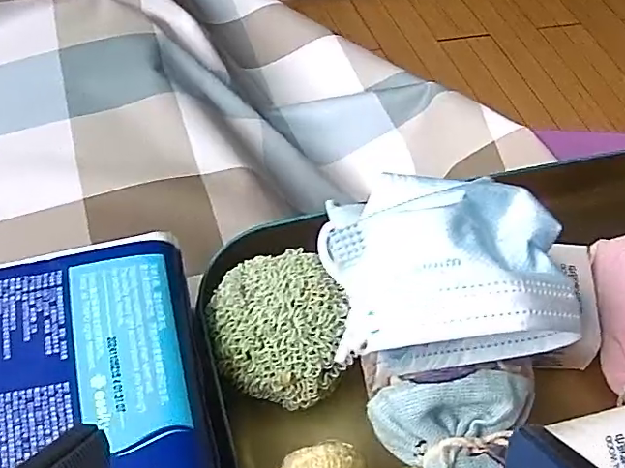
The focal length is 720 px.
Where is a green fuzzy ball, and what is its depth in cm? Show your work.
Pixel: (274, 315)
Edge pixels: (266, 401), (283, 254)
Span in pixels = sqrt((283 - 266)^2 + (401 - 254)^2) = 148 px
Real span ≈ 5.7 cm
Distance from the camera = focal length * real span / span in pixels = 720 * 5.7 / 148 = 27.7 cm
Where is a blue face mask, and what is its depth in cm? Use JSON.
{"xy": [446, 268], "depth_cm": 21.4}
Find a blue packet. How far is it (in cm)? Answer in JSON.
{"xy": [53, 341], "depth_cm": 24.3}
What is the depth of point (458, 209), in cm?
22.3
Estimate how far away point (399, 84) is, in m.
0.494
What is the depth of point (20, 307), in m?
0.250
